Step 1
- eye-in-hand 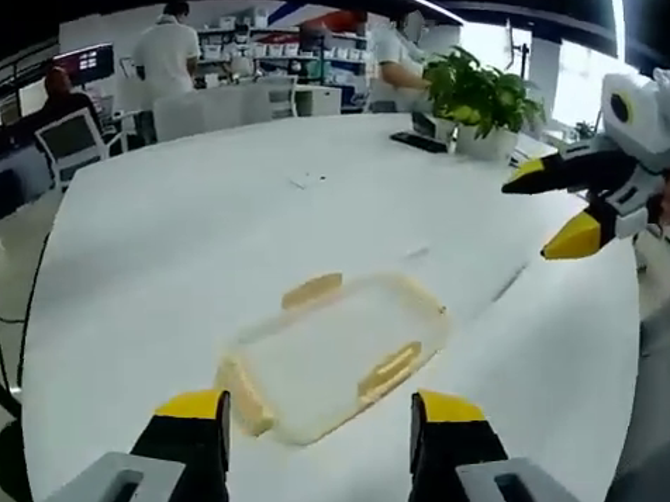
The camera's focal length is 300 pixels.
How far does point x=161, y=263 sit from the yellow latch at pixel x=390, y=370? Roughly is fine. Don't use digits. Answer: two hundred seventy-seven millimetres
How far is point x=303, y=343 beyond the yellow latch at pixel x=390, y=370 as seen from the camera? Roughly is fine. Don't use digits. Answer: forty-seven millimetres
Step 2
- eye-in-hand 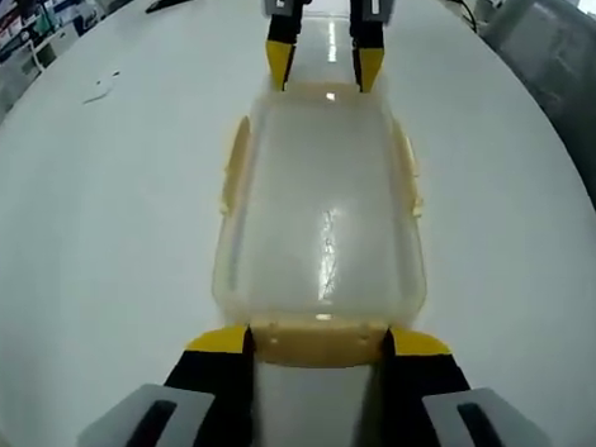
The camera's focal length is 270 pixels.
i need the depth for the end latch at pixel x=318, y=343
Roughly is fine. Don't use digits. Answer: one hundred eleven millimetres
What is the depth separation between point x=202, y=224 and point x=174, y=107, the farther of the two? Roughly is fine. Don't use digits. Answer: sixty-two millimetres
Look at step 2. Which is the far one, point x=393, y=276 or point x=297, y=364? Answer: point x=393, y=276
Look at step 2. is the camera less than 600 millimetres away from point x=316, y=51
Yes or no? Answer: yes
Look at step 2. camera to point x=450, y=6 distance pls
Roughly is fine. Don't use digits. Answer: two thousand three hundred sixty-six millimetres
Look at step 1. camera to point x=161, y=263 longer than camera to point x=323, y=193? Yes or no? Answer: no
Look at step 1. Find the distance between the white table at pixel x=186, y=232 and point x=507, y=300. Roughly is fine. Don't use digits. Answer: four hundred seven millimetres
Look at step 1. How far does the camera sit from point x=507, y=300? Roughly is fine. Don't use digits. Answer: two hundred ninety-one millimetres
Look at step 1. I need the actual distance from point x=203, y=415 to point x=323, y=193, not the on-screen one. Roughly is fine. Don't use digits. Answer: four hundred twenty-eight millimetres
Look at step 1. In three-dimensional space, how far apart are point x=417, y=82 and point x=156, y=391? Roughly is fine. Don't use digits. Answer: one thousand five hundred twenty-five millimetres
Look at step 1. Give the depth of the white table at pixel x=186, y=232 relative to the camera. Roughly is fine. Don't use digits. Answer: three hundred sixty-five millimetres
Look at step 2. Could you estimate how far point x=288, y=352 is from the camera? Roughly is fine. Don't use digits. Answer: one hundred twelve millimetres
